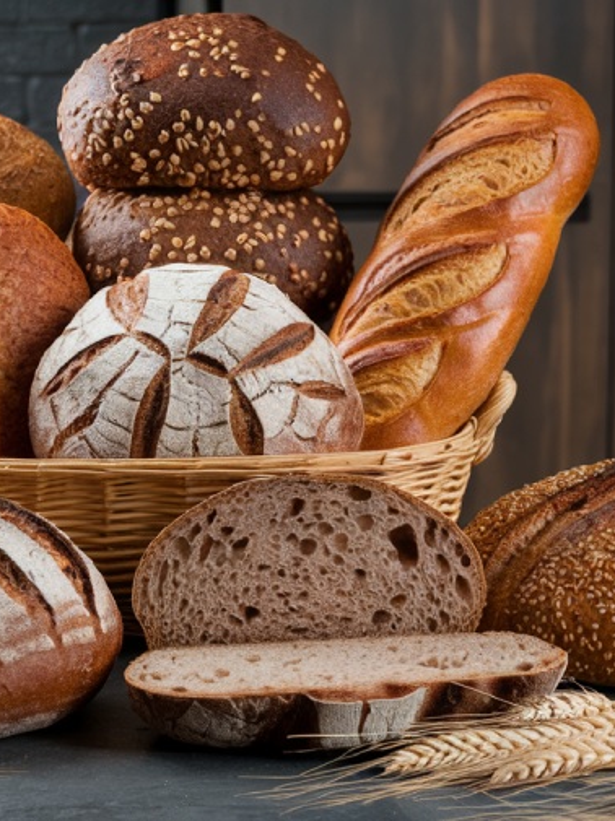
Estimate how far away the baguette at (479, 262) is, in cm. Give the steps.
Edges: (553, 76), (367, 450)
Physical span ≈ 27.5 cm
Span in the image = √((553 - 367)² + (450 - 76)²) = 418 px
Focal length ≈ 3210 px
Distance from the camera = focal length × physical span / span in the image = 3210 × 27.5 / 418 = 211.2 cm
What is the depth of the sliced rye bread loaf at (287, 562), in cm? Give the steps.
Edges: (132, 580), (482, 562)
Physical span ≈ 19.1 cm
Span in the image = √((482 - 132)² + (580 - 562)²) = 350 px
Distance from the camera = focal length × physical span / span in the image = 3210 × 19.1 / 350 = 175.2 cm
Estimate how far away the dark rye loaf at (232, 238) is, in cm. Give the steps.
Edges: (74, 220), (354, 264)
Physical span ≈ 18.8 cm
Span in the image = √((354 - 74)² + (264 - 220)²) = 283 px
Distance from the camera = focal length × physical span / span in the image = 3210 × 18.8 / 283 = 213.2 cm
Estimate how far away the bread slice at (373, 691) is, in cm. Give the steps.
Edges: (131, 702), (562, 680)
Physical span ≈ 22.3 cm
Span in the image = √((562 - 131)² + (702 - 680)²) = 432 px
Distance from the camera = focal length × physical span / span in the image = 3210 × 22.3 / 432 = 165.7 cm
